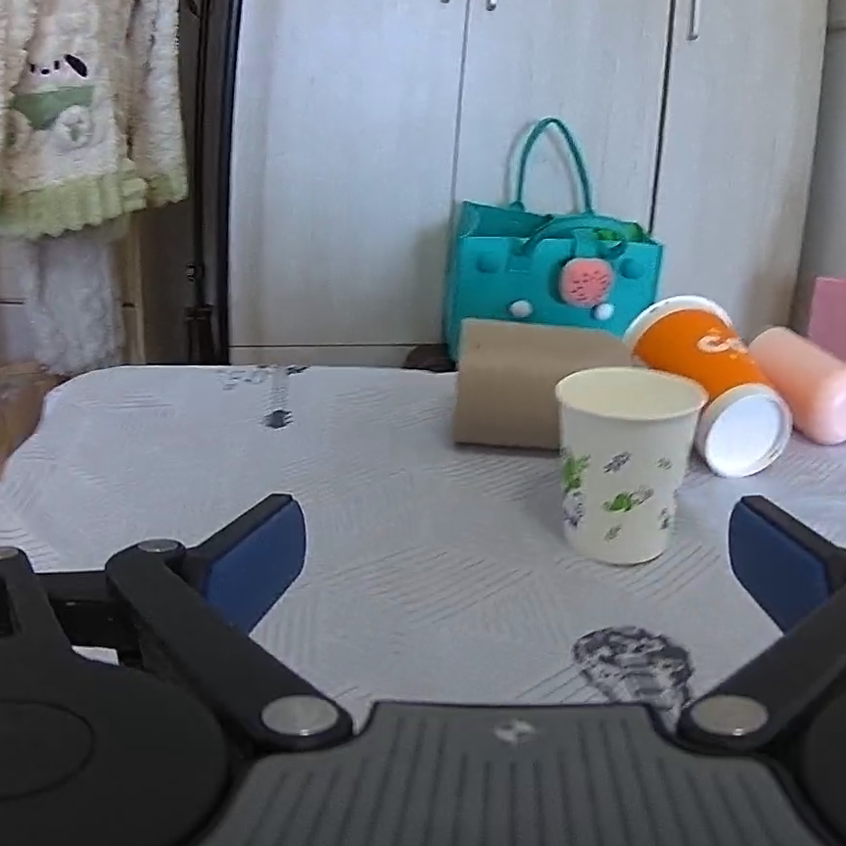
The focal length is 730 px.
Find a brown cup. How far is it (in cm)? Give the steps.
Pixel: (531, 386)
Endpoints: (538, 451), (549, 325)
Size in the image = sqrt((549 - 538)^2 + (451 - 325)^2) = 126 px
True size ≈ 7.5 cm
Depth = focal length * true size / size in the image = 730 * 7.5 / 126 = 43.5 cm
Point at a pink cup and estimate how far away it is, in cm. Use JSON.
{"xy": [815, 381], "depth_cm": 48.4}
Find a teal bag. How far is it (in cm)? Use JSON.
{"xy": [555, 273], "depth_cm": 97.5}
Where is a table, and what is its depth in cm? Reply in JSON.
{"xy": [305, 474], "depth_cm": 38.3}
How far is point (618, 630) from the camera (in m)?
0.285
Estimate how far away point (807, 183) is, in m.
1.298
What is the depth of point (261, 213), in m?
1.039
